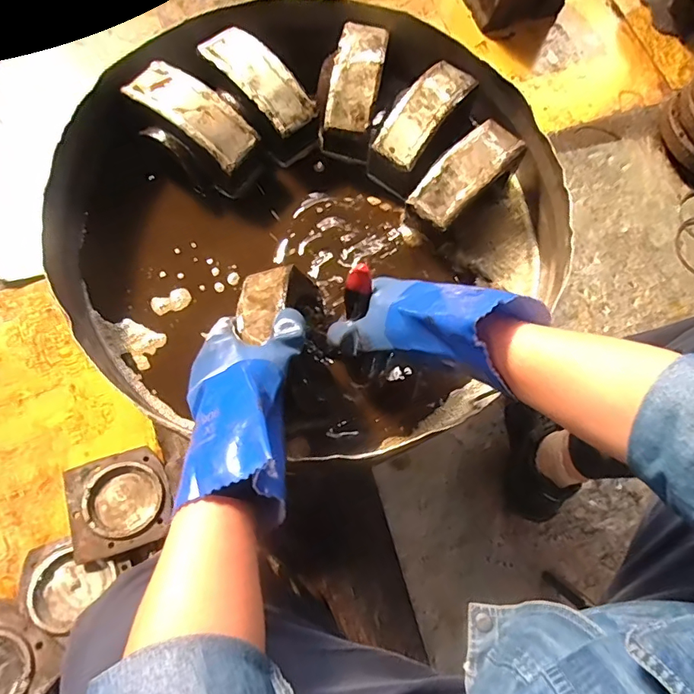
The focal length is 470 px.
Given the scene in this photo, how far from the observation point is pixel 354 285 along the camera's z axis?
0.47 meters

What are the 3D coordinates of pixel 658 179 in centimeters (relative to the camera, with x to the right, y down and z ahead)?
(68.4, -36.8, 104.2)

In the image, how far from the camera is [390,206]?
25.01 inches

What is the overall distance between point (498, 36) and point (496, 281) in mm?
931

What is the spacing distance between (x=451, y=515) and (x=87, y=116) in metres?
0.79

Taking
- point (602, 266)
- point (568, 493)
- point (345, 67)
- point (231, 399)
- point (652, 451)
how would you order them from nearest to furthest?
1. point (652, 451)
2. point (231, 399)
3. point (345, 67)
4. point (568, 493)
5. point (602, 266)

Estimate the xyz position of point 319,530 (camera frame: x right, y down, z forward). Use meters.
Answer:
(-0.047, 0.309, 0.798)

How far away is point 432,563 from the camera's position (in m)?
0.81

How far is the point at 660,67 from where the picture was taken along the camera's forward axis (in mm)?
1181

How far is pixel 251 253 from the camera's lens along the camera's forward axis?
1.969 ft

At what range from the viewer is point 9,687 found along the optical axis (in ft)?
2.20

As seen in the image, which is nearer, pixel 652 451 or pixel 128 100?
pixel 652 451

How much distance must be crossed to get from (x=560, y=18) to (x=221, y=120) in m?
1.14

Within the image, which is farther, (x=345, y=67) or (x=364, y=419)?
(x=345, y=67)

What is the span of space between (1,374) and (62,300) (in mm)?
565

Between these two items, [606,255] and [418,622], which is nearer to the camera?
[418,622]

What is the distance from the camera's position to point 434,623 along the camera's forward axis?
0.78m

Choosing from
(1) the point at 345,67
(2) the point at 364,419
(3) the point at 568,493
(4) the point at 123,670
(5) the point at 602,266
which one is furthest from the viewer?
(5) the point at 602,266

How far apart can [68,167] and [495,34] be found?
1.12 meters

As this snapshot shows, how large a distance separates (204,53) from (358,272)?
379 millimetres

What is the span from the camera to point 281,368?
414 mm

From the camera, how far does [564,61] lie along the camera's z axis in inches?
47.13

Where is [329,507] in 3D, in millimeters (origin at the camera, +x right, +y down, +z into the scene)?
(-30, 274, 808)
